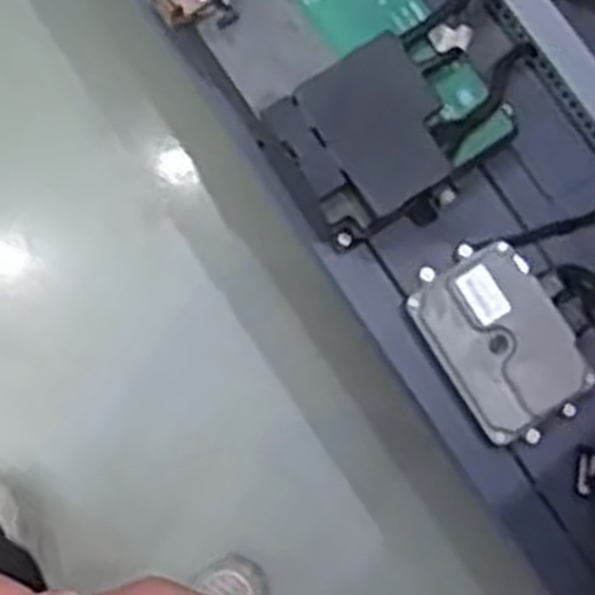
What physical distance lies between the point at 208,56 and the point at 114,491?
0.608 metres

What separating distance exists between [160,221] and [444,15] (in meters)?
0.563

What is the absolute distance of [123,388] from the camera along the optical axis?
142.7 cm

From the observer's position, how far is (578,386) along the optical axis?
101.0 centimetres

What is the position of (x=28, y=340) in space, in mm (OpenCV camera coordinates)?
(-358, 57, 1493)

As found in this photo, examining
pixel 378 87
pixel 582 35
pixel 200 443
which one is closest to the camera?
pixel 378 87

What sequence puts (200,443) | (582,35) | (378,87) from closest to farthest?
(378,87)
(582,35)
(200,443)

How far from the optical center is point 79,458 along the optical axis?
4.659 feet

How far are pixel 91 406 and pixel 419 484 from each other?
0.425 meters

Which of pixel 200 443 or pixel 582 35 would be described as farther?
pixel 200 443

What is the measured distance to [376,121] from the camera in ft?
3.267

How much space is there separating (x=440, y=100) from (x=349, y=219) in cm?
13.7

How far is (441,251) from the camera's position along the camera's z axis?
1.067m

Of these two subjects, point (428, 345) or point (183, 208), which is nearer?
point (428, 345)

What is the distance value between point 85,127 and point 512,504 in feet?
2.689

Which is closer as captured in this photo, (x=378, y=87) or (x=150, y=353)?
(x=378, y=87)

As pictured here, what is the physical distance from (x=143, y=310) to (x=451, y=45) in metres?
0.603

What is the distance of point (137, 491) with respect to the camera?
4.575 ft

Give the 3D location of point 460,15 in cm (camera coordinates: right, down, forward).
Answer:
(15.5, -26.8, 104.1)

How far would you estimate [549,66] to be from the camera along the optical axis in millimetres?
1075

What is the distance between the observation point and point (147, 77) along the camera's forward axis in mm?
1497

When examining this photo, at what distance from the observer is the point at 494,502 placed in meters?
1.031

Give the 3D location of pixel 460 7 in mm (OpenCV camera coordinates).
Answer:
(155, -274, 1039)
